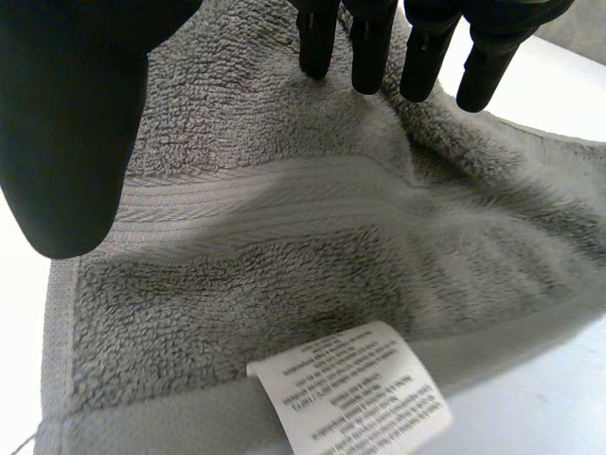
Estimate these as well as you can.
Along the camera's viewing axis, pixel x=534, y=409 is 5.2 inches out.
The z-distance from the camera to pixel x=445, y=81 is 14.1 inches.
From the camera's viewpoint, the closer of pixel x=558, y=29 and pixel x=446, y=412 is pixel x=446, y=412.
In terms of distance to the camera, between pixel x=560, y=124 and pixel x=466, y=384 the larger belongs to pixel x=560, y=124.
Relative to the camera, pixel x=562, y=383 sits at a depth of 5.6 inches.
